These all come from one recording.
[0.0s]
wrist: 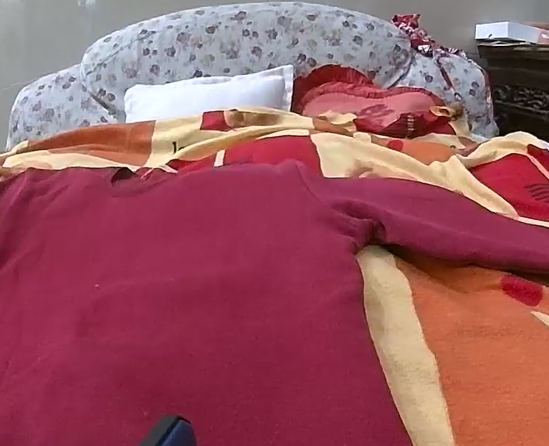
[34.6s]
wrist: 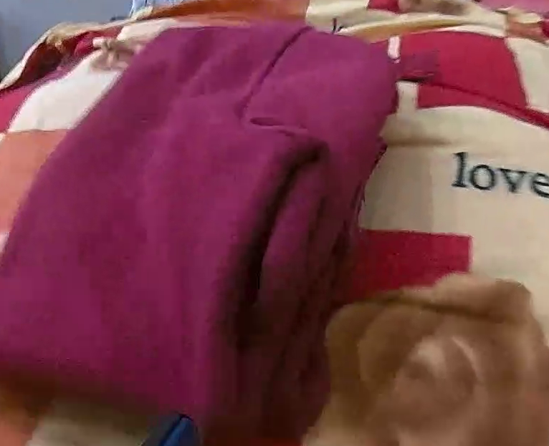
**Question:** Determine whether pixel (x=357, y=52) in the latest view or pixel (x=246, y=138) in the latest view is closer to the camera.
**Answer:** Pixel (x=246, y=138) in the latest view

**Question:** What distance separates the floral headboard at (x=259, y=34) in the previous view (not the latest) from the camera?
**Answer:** 106.4 centimetres

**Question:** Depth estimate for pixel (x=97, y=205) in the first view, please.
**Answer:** 40.0 centimetres

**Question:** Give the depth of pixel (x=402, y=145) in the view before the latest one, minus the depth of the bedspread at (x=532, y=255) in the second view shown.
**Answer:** 51.6 centimetres

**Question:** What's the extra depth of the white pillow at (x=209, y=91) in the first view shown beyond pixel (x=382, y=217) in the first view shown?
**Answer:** 69.0 centimetres

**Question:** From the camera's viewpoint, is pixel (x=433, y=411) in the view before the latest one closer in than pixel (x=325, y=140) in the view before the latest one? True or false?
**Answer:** True

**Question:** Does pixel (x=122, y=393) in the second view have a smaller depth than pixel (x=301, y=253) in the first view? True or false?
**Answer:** True

